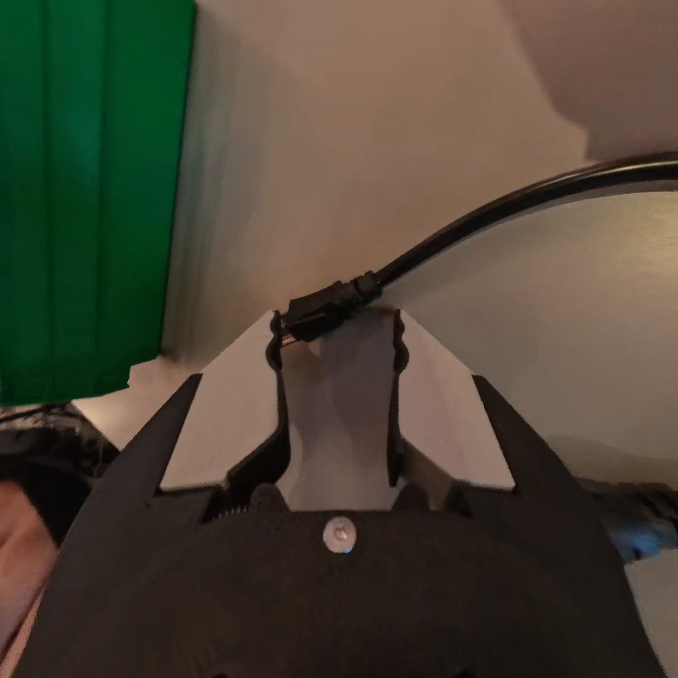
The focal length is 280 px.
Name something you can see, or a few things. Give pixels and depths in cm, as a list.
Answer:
- table (513, 330): 13.1 cm

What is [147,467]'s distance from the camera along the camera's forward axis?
0.211ft

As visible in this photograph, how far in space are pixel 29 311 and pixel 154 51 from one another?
0.175 meters

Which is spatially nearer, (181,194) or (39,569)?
(39,569)

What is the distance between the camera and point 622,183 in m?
0.102

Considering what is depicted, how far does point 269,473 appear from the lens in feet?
0.233

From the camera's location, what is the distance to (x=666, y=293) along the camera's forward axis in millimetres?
106

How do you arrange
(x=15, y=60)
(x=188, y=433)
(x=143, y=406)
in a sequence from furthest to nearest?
1. (x=143, y=406)
2. (x=15, y=60)
3. (x=188, y=433)

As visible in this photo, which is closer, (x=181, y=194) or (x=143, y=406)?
(x=181, y=194)

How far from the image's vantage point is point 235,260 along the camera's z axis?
206 millimetres

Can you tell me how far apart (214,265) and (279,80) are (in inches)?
4.87

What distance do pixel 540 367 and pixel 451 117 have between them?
12.1 cm

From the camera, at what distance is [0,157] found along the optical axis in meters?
0.137

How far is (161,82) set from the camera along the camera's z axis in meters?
0.185

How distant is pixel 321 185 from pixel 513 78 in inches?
3.82

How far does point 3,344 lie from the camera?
0.532 feet

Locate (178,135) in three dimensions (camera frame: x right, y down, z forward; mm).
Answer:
(-116, -148, 207)

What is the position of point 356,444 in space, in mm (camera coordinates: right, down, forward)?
(11, 67, 180)
